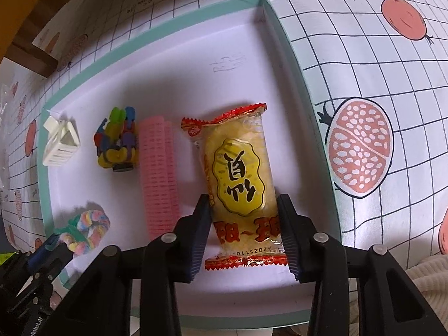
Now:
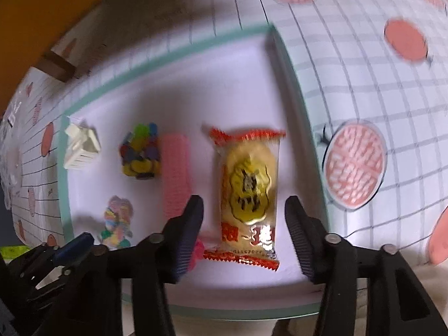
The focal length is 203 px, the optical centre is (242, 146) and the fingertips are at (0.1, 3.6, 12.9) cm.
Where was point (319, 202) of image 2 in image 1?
[325, 188]
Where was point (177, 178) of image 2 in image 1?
[157, 167]
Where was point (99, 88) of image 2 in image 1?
[77, 77]
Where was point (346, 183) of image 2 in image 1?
[352, 167]
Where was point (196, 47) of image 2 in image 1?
[178, 21]
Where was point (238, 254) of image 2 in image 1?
[244, 255]
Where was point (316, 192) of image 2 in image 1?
[320, 178]
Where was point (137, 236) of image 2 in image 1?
[119, 237]
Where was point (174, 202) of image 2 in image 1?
[153, 195]
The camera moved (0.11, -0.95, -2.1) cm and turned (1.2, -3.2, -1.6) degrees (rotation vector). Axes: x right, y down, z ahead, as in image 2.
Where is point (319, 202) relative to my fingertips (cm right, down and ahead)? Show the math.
Same point in image 1: (325, 188)
Lens distortion: small
With the camera's turn undone = (325, 188) rotated by (-1.2, 3.2, 1.6) degrees = (338, 196)
Disparity in x = 338 - 319 = 19 px
Pixels from centre = 338 - 242 = 96 px
Depth = (focal length * move right - pixels from centre * move ahead) / disparity = (203 * 0.11 - 96 * (-2.1)) / 19 = (22.33 - (-201.6)) / 19 = 223.93 / 19 = 11.8 cm
Right of the camera ≈ 4.9 cm
Down from the camera ≈ 3.5 cm
From the fingertips = (right, down, depth) - fingertips = (4.9, 3.5, 11.8) - (0.1, 3.6, 12.9) = (4.8, -0.1, -1.1) cm
Between the fingers? maybe
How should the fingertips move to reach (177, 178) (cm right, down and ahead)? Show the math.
Same point in image 1: (157, 167)
Lens distortion: small
With the camera's turn undone = (157, 167) rotated by (-1.2, 3.2, 1.6) degrees = (169, 169)
Disparity in y = 169 - 178 = -9 px, too small to triangulate
Depth ≈ 14.3 cm
Right of the camera ≈ -4.8 cm
Down from the camera ≈ 2.4 cm
From the fingertips = (right, down, depth) - fingertips = (-4.8, 2.4, 14.3) - (0.1, 3.6, 12.9) = (-4.9, -1.2, 1.4) cm
Between the fingers? no
